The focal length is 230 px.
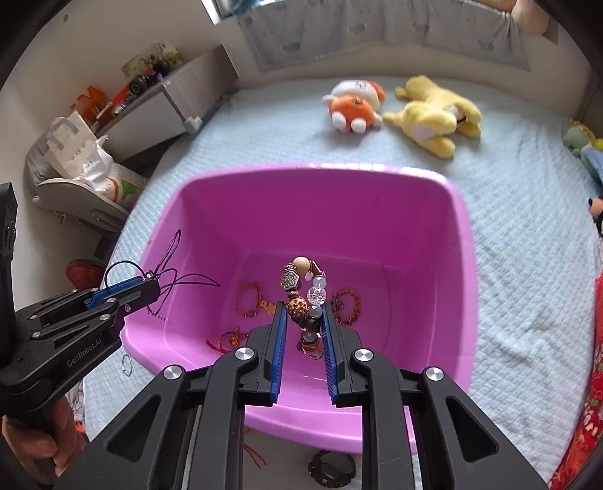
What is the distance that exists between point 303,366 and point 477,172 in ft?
1.75

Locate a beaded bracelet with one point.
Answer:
[303, 290]

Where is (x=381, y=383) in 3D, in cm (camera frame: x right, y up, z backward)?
(2.5, -4.0, -6.2)

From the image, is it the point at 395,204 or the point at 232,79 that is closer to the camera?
the point at 395,204

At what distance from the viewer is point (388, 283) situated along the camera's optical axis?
345 mm

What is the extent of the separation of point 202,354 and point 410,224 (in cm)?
34.2

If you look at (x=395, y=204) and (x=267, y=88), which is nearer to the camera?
(x=395, y=204)

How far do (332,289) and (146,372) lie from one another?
434 millimetres

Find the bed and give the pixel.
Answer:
[509, 226]

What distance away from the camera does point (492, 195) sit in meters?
0.36

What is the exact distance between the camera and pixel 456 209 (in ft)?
0.58

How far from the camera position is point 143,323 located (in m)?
0.24

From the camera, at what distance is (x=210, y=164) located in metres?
0.60

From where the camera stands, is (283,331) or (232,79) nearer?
(283,331)

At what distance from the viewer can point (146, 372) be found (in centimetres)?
37.2

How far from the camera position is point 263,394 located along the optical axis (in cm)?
6.4

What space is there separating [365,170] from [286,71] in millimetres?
863

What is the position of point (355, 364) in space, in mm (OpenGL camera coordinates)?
(19, -38, -74)

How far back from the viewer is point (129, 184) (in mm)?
682
